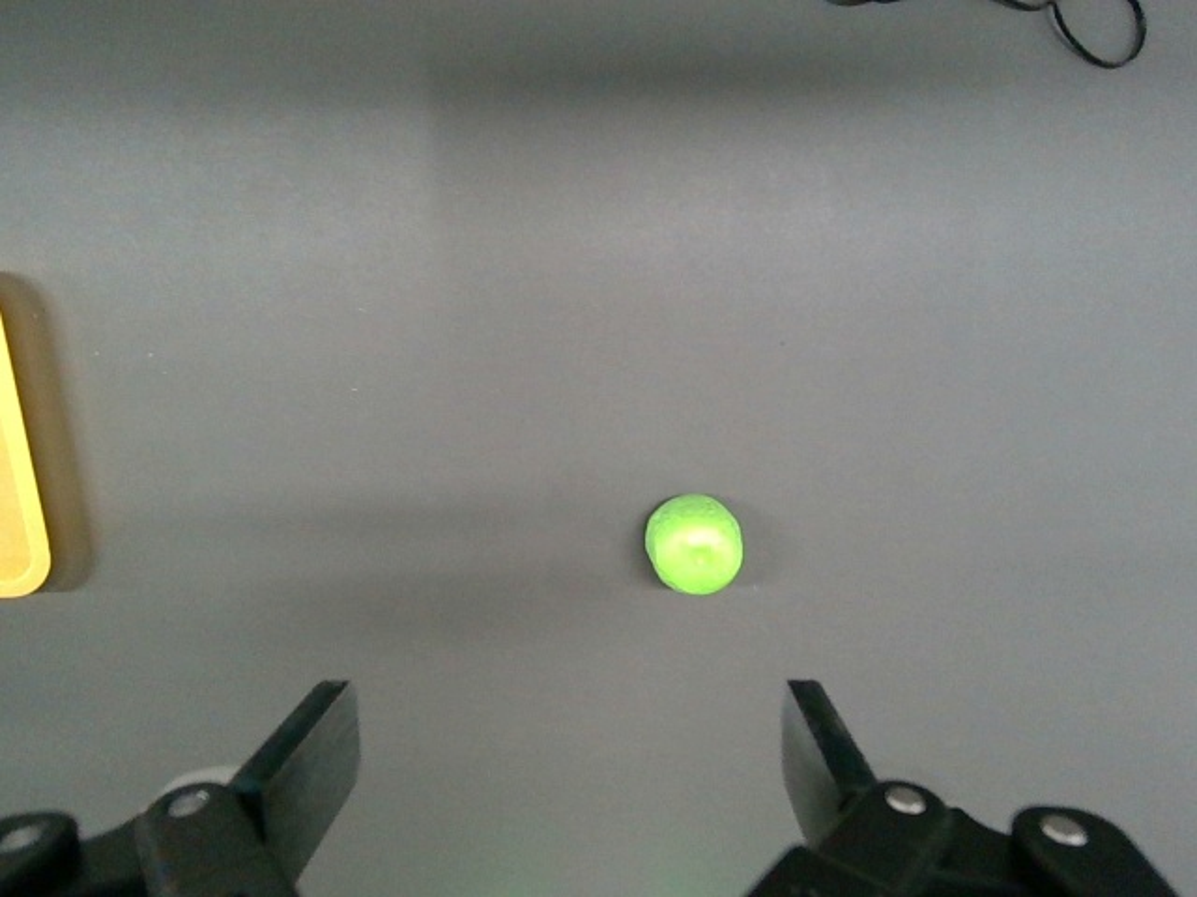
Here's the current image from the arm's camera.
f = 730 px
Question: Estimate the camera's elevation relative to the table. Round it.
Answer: 58 centimeters

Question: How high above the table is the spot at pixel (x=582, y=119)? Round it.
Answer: 0 centimeters

